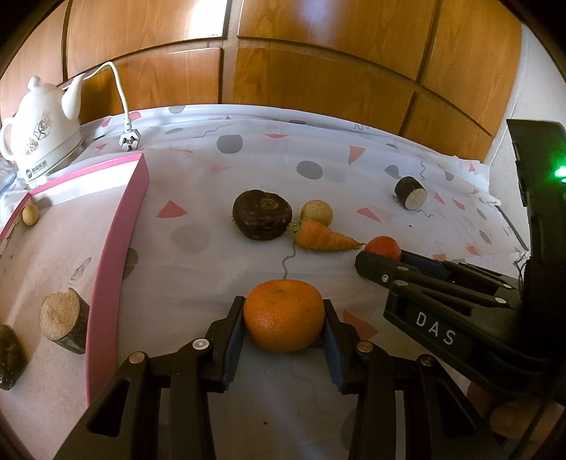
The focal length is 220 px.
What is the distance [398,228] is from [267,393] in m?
0.189

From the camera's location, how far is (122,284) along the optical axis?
10.9cm

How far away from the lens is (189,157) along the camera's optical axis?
0.207m

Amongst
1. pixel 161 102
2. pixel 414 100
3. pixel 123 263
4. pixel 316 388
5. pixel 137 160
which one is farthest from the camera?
pixel 414 100

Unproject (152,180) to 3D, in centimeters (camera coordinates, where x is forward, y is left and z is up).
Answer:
(18.2, 12.8, 6.6)

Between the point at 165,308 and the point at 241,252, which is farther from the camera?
the point at 241,252

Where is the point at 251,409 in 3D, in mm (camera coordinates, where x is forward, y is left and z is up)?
(81, 14, -77)

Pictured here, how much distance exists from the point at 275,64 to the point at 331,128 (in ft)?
0.532

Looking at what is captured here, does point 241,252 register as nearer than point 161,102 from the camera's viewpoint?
Yes

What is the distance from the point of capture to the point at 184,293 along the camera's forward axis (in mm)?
116

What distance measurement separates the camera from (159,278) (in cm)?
11.9

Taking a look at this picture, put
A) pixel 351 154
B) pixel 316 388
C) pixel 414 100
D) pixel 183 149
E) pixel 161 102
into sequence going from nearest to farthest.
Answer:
pixel 316 388 < pixel 183 149 < pixel 351 154 < pixel 161 102 < pixel 414 100

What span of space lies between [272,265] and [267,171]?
12.3 centimetres

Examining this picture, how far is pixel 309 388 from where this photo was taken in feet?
0.302

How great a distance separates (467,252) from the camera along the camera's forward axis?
7.62 inches

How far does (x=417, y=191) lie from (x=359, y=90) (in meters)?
0.259

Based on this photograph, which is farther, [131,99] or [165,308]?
[131,99]

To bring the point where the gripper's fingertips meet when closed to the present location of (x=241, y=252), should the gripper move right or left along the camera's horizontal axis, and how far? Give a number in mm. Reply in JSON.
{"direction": "left", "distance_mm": 26}

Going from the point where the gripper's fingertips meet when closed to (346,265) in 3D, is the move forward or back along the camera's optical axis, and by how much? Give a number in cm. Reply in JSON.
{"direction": "forward", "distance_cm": 2.3}

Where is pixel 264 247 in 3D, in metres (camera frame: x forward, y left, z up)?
(0.152, 0.012, 0.000)

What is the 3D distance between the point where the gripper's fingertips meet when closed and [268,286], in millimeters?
31

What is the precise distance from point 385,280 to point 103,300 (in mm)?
158

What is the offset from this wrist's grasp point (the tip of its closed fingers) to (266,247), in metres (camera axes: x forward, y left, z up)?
(0.022, 0.009, 0.034)

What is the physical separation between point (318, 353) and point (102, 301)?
0.116 metres

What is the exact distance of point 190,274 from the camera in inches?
4.96

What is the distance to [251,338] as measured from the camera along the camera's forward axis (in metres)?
0.107

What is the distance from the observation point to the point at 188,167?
199 mm
